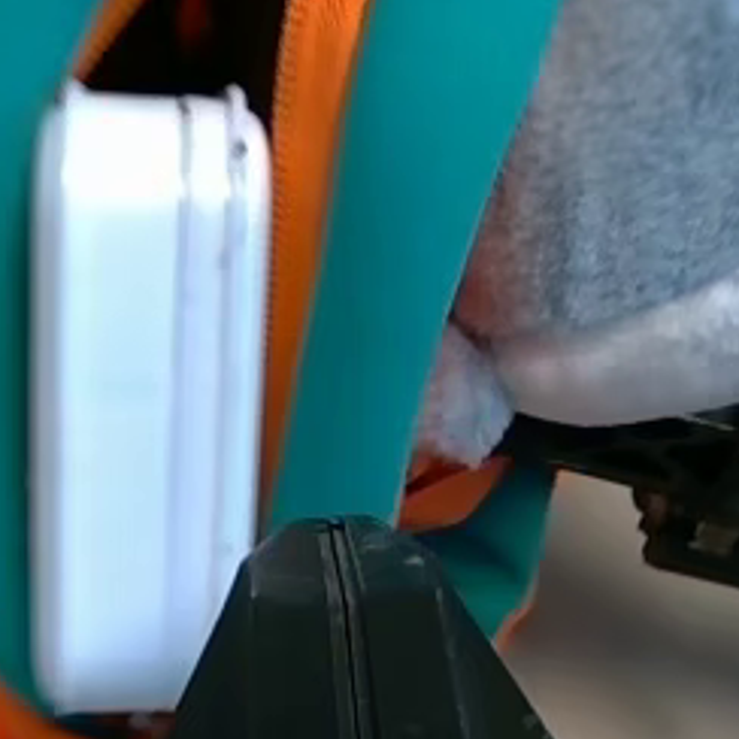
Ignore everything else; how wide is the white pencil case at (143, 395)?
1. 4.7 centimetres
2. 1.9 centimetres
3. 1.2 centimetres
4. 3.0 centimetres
4
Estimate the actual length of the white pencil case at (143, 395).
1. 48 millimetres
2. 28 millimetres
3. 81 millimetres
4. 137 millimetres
3
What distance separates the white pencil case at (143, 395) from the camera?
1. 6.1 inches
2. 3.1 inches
1
